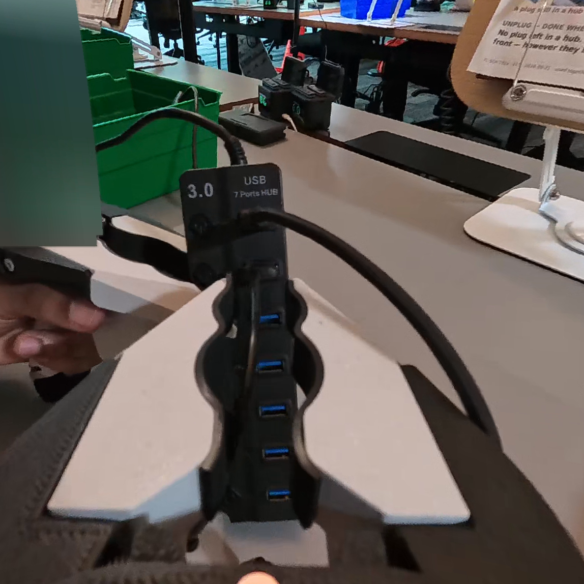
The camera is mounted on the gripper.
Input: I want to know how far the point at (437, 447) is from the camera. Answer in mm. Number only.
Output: 75
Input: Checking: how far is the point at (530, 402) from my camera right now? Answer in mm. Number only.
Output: 283
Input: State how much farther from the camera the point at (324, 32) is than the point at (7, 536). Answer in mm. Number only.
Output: 2074
